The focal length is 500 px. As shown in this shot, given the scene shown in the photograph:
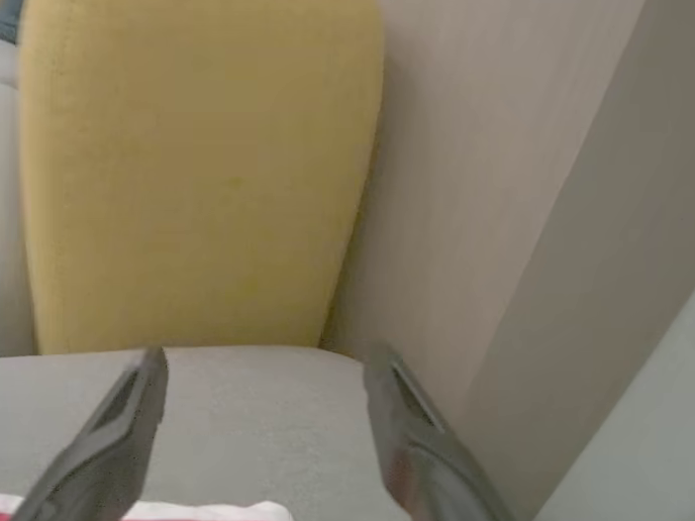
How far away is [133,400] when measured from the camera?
0.272ft

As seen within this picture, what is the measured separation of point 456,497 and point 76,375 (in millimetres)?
327

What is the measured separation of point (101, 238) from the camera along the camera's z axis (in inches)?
15.54

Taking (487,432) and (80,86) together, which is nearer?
(80,86)

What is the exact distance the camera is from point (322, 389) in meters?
0.383

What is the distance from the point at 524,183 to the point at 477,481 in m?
0.351

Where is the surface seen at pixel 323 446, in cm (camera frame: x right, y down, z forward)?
(-1.5, 12.1, 31.5)

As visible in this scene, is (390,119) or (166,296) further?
(390,119)

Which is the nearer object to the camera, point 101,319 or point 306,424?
point 306,424

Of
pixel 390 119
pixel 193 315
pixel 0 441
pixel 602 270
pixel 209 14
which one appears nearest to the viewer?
pixel 0 441

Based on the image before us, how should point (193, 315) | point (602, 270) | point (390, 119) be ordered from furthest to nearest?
point (390, 119)
point (193, 315)
point (602, 270)

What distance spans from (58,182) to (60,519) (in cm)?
38.1

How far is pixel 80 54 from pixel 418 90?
295mm

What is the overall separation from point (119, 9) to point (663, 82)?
1.177ft

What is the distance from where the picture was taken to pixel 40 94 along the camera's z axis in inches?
14.10

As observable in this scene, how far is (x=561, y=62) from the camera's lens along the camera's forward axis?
1.249 feet

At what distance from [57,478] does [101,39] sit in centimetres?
36.6

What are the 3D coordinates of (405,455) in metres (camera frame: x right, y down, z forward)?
(0.009, 0.032, 0.081)

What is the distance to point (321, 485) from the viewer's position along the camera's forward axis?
283mm

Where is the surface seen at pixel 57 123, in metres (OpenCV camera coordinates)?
(-0.220, -0.106, 0.362)

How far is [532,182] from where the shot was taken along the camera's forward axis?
0.390 m

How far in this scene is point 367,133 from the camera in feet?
1.514

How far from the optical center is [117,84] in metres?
0.357
